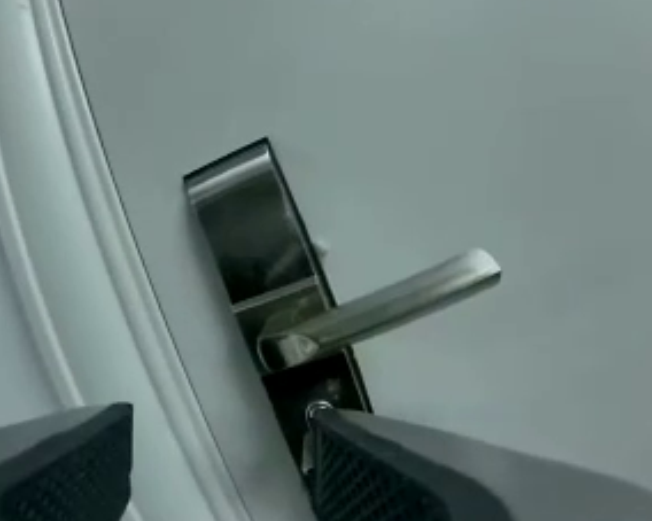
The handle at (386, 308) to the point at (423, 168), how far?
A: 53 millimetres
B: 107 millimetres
B: 107 millimetres
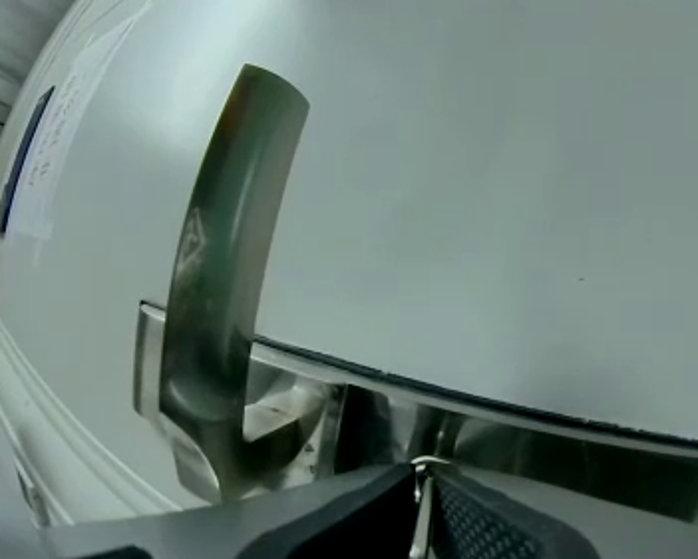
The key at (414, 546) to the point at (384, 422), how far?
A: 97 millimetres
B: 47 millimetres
B: 47 millimetres
